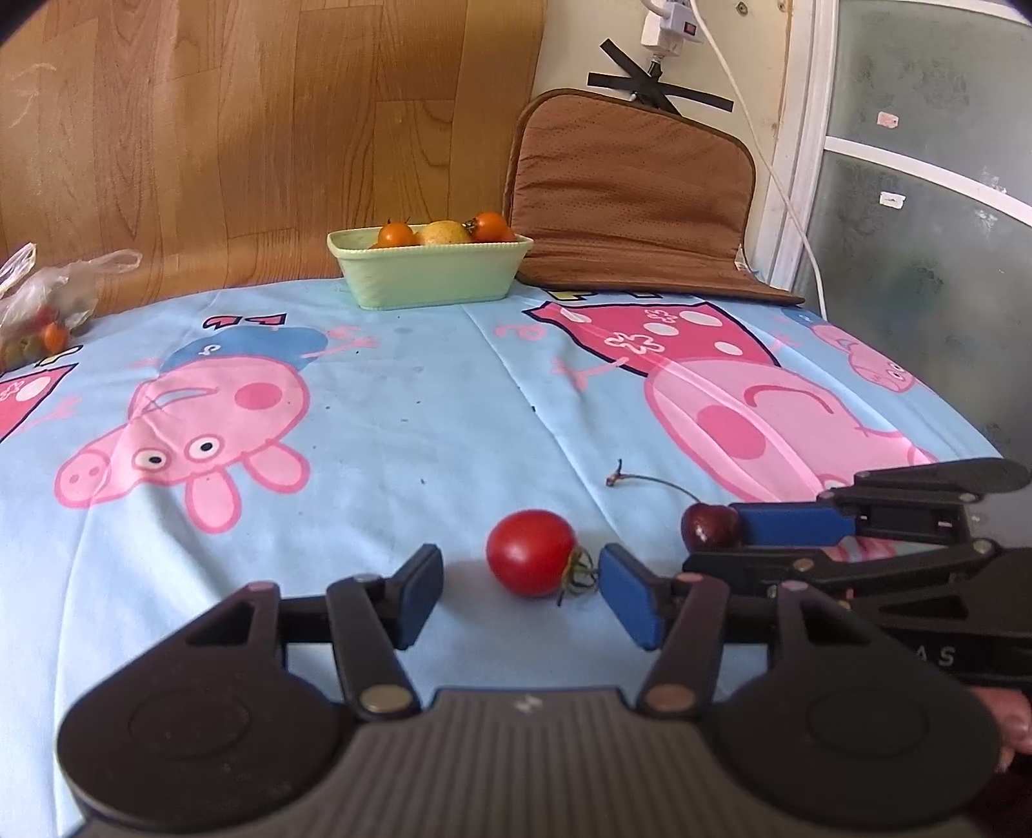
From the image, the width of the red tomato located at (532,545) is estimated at 1.1 inches.
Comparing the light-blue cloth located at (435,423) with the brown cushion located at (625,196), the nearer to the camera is the light-blue cloth.
